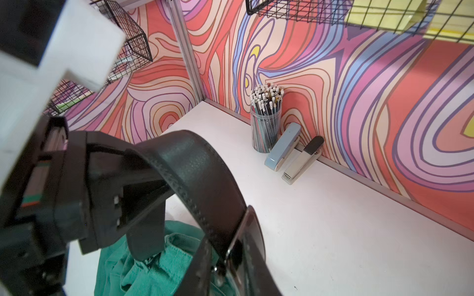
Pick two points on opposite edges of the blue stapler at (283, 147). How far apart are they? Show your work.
Actual size: about 15.5 cm
Opposite edges: (270, 168), (299, 124)
Size in pixels = sqrt((299 - 270)^2 + (168 - 124)^2) = 53 px
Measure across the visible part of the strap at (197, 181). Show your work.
Actual size: about 6.9 cm
Opposite edges: (157, 137), (238, 226)
Size in pixels = sqrt((238 - 157)^2 + (226 - 137)^2) = 120 px
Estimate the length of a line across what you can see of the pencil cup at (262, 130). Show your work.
Actual size: about 7.8 cm
Opposite edges: (251, 131), (278, 130)
Size in pixels = sqrt((278 - 251)^2 + (131 - 130)^2) = 27 px
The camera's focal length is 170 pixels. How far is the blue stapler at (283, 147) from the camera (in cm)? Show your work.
Depth = focal length * actual size / size in pixels = 170 * 15.5 / 53 = 49.7 cm
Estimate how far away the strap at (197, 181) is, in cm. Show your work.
Depth = focal length * actual size / size in pixels = 170 * 6.9 / 120 = 9.8 cm
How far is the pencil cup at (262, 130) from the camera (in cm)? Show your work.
Depth = focal length * actual size / size in pixels = 170 * 7.8 / 27 = 49.1 cm
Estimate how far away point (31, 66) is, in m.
0.064
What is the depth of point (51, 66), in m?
0.067
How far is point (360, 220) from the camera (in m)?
0.389
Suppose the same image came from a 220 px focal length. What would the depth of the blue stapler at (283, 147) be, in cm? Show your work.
Depth = focal length * actual size / size in pixels = 220 * 15.5 / 53 = 64.3 cm
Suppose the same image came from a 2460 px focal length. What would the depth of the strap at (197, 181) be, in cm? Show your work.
Depth = focal length * actual size / size in pixels = 2460 * 6.9 / 120 = 141.4 cm
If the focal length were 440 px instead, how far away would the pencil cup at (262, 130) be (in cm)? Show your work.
Depth = focal length * actual size / size in pixels = 440 * 7.8 / 27 = 127.1 cm
